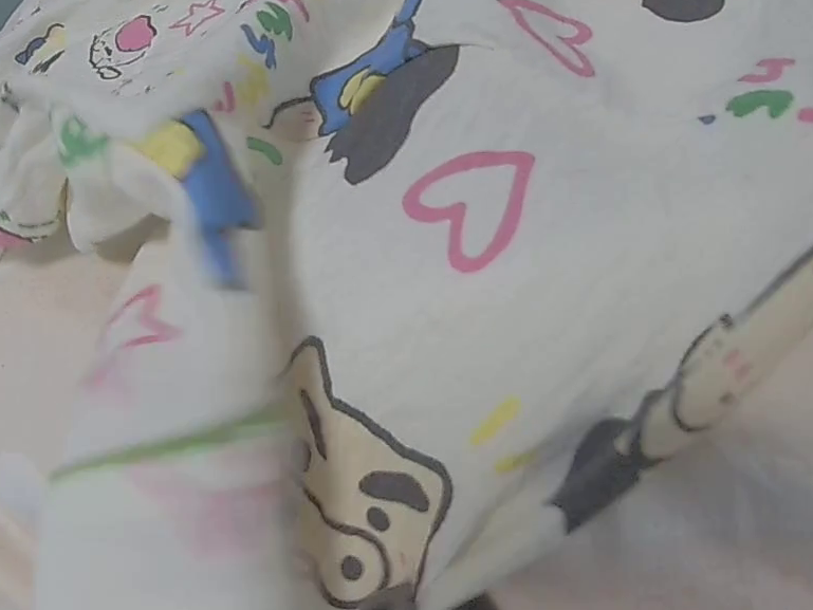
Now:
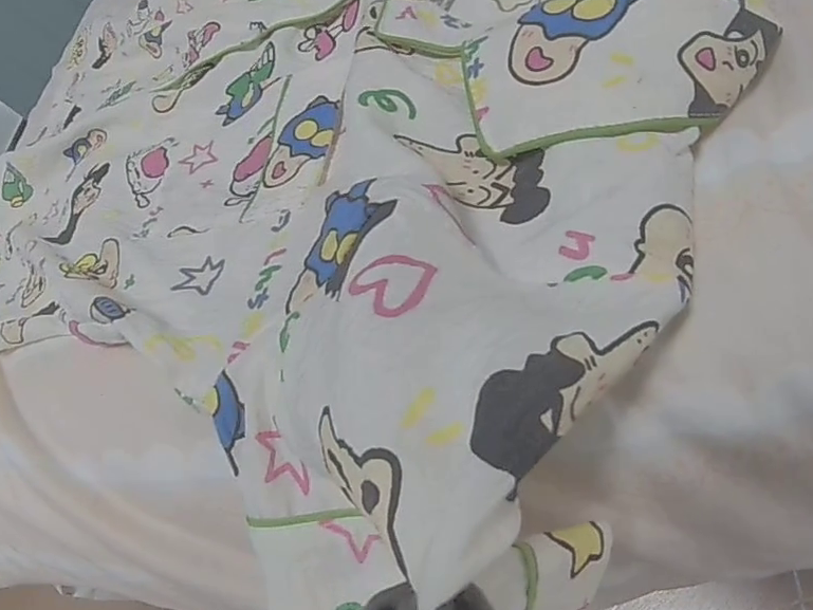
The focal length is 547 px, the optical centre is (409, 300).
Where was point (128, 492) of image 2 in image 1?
[31, 524]
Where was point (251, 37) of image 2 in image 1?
out of view
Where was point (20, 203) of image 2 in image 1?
out of view
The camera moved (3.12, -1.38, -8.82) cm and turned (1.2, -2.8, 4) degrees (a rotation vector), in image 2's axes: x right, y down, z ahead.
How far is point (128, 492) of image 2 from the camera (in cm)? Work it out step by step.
Same point in image 1: (31, 524)
Lens distortion: too large to triangulate
Depth by eye ~ 21.4 cm
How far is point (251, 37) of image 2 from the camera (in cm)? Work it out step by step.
Same point in image 1: out of view, so can't triangulate
Depth by eye ~ 30.5 cm
